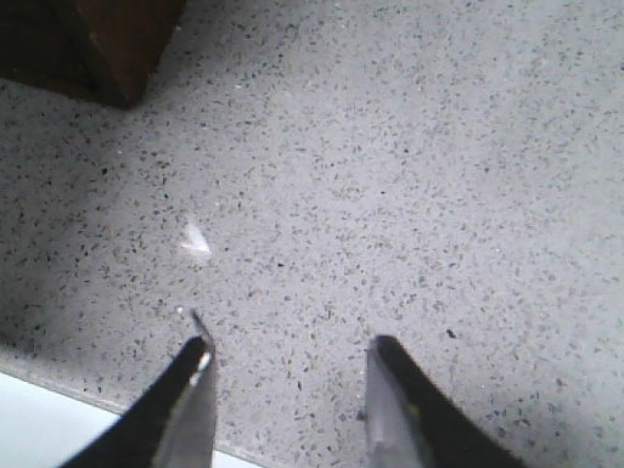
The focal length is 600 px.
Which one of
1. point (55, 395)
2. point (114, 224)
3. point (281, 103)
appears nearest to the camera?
point (55, 395)

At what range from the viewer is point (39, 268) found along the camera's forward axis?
0.821 ft

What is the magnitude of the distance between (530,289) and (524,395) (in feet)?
0.136

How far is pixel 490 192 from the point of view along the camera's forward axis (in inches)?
10.26

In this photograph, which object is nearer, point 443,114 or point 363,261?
point 363,261

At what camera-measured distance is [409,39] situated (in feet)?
0.948

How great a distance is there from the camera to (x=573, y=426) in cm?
22.8

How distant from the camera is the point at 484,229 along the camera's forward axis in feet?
0.836

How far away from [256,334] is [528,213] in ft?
0.409

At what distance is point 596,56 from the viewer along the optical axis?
0.284 meters

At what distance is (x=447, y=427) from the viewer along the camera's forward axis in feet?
0.257

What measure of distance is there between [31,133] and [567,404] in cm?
25.4

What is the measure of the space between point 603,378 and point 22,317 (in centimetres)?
22.9

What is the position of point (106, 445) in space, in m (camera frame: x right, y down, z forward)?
(-0.025, 0.026, 0.074)

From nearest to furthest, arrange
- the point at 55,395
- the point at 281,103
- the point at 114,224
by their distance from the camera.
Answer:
the point at 55,395 → the point at 114,224 → the point at 281,103

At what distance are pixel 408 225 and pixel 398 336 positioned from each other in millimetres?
47

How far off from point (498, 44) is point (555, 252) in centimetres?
10.5

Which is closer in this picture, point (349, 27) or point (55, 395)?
point (55, 395)

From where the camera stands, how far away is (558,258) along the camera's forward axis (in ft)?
0.820

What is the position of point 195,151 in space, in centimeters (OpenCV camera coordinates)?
(-5.3, -3.8, 26.9)

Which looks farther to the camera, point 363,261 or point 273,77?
point 273,77

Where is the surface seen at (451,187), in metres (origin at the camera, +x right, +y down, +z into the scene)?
(0.060, -0.020, 0.262)

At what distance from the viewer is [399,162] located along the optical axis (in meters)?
0.266
